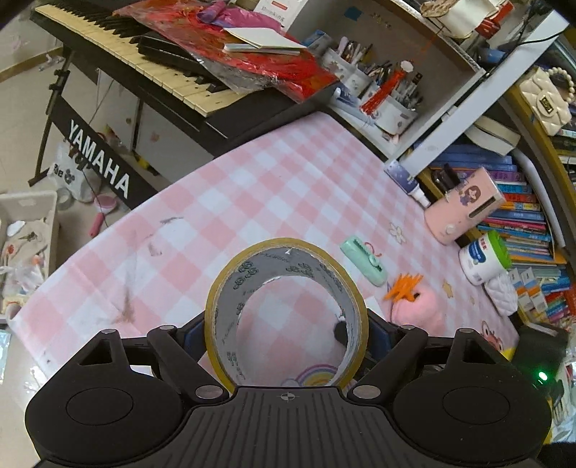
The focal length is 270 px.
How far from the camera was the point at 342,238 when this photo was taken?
31.6cm

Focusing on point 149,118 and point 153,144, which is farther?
point 153,144

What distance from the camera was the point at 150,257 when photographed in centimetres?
18.9

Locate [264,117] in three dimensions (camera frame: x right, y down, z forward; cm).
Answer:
(-3.3, -17.6, 33.2)

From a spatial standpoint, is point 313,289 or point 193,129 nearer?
point 313,289

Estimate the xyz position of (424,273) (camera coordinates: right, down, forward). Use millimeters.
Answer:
(210, 38, 382)

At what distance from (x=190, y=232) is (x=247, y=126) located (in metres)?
0.175

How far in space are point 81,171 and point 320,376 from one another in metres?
1.026

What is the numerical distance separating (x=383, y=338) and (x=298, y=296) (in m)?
0.139

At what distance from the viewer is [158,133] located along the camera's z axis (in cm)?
84.8

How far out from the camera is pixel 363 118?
1.928ft

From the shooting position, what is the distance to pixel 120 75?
0.292m

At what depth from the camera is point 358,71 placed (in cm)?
56.3

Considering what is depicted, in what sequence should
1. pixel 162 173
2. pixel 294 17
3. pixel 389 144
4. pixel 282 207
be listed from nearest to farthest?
pixel 282 207 → pixel 294 17 → pixel 389 144 → pixel 162 173

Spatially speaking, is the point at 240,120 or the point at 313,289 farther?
the point at 240,120

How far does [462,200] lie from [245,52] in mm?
448

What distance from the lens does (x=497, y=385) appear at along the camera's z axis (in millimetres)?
50

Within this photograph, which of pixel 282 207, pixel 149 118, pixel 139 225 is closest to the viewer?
pixel 139 225

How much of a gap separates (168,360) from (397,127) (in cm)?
70.8

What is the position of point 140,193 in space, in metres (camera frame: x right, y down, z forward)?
(-0.404, -0.149, 0.641)

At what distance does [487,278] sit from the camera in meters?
0.452

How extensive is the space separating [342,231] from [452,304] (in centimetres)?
24.9

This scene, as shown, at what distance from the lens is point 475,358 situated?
0.073 meters
